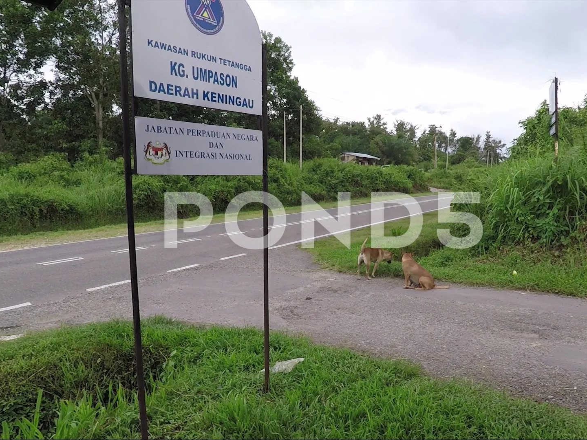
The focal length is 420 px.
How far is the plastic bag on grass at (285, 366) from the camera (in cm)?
342.6
